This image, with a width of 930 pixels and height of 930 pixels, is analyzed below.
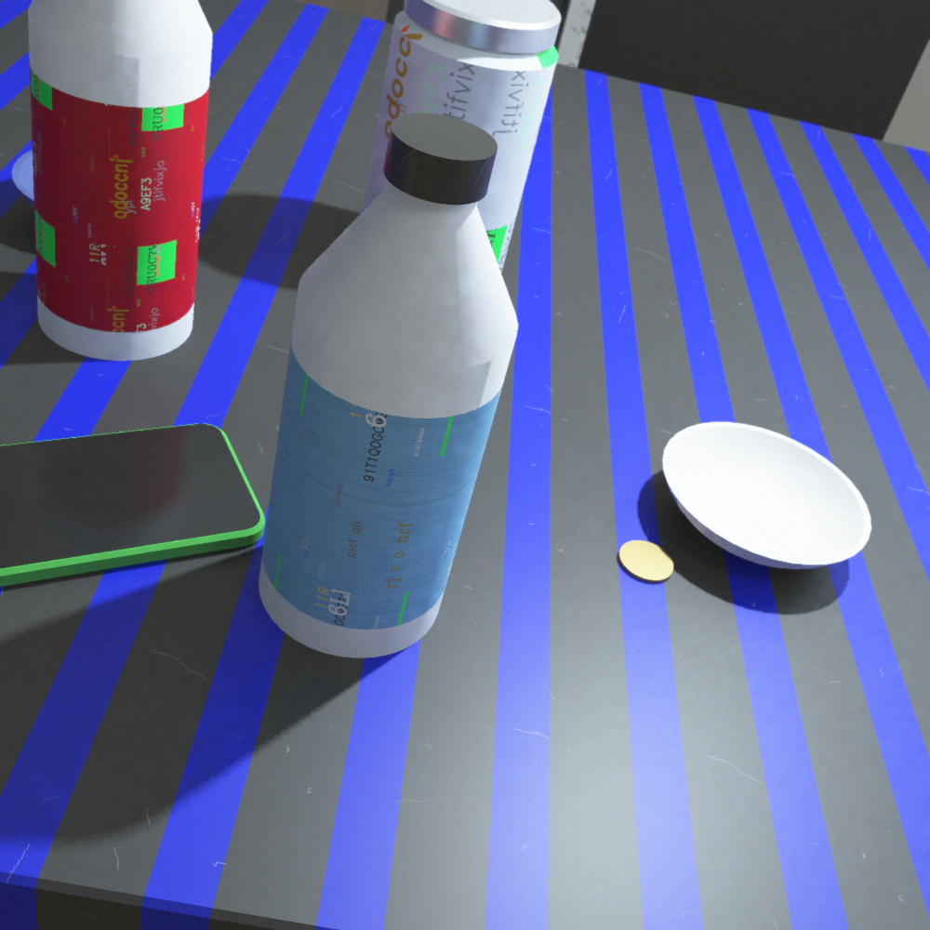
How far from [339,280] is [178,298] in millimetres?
199

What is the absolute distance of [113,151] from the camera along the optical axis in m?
0.429

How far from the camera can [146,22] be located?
1.339ft

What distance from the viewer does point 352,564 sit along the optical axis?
359 millimetres

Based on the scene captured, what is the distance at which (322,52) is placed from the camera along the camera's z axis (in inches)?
33.20

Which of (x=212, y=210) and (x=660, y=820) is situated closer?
(x=660, y=820)

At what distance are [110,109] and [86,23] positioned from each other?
3.1cm

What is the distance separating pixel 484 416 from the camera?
34.0 centimetres

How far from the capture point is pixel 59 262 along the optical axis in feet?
1.522

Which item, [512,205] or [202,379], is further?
[512,205]

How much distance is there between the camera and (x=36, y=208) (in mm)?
462

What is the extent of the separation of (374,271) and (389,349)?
22mm

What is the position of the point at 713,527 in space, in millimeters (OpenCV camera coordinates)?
(102, 26, 453)

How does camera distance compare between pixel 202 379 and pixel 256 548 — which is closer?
pixel 256 548

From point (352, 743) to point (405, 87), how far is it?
0.322 metres

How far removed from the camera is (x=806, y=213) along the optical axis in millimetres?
798

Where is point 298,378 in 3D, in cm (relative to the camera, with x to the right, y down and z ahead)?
(-5.0, -2.6, 33.3)
